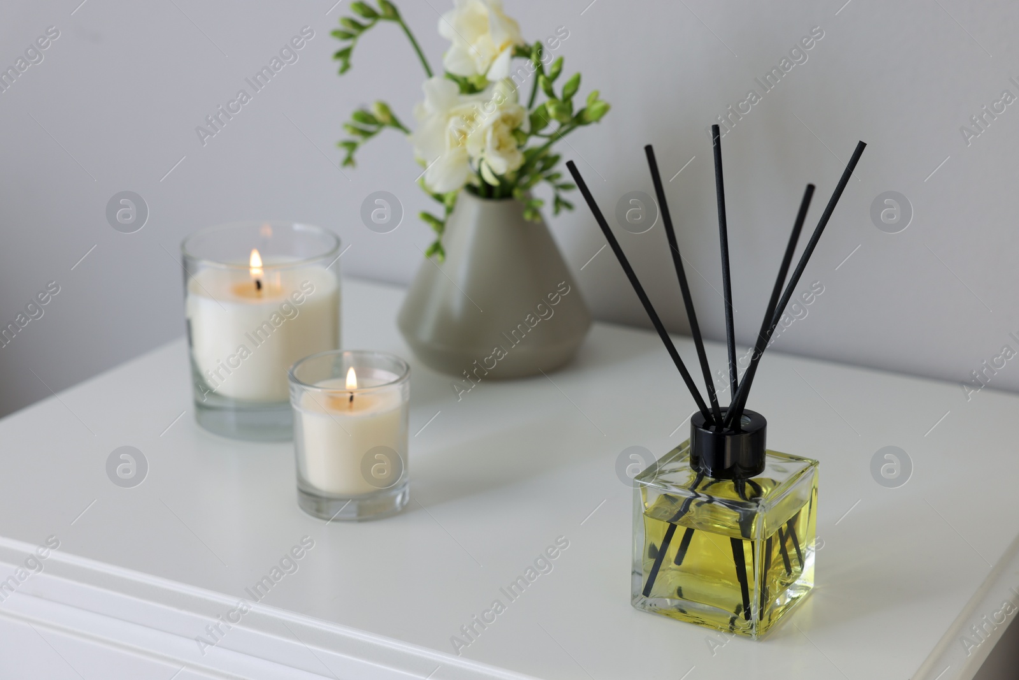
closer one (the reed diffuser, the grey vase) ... reed diffuser
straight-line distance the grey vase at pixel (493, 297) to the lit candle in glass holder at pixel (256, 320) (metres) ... 0.138
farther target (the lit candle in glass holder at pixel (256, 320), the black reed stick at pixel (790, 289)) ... lit candle in glass holder
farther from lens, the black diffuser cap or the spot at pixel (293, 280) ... spot at pixel (293, 280)
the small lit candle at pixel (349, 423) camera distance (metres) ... 0.731
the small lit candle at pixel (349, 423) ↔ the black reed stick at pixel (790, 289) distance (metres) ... 0.209
